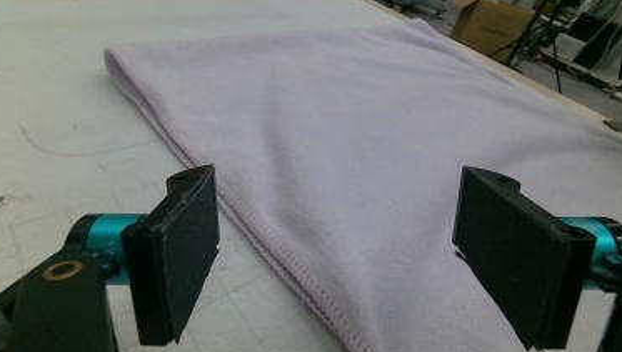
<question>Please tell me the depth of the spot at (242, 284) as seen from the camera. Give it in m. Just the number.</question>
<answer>0.150</answer>
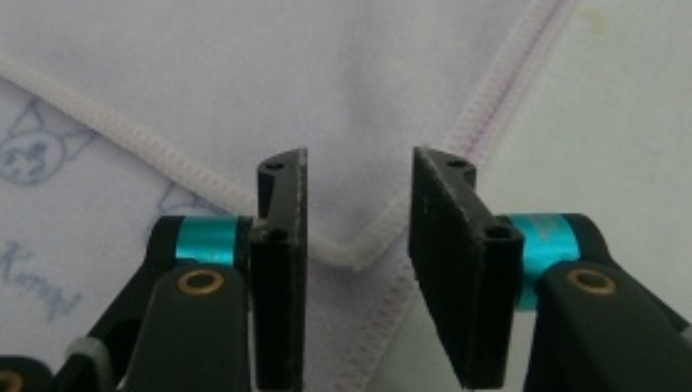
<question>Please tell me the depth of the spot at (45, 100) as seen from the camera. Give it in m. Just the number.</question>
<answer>0.151</answer>
